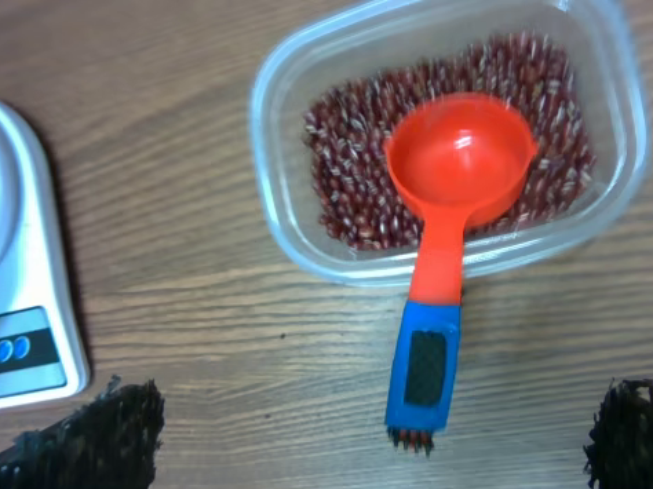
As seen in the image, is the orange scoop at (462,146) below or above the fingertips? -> The orange scoop at (462,146) appears above the fingertips in the image.
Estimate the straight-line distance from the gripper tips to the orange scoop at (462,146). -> I estimate 16.0 centimetres.
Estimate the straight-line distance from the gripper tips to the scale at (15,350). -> I estimate 31.7 centimetres.
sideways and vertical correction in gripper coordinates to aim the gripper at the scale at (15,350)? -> You'd move 24.5 centimetres left and 11.4 centimetres down.
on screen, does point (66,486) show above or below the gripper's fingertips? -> In the picture, point (66,486) is below the gripper's fingertips.
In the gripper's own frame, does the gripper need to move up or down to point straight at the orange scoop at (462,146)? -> It's up in the gripper's frame.
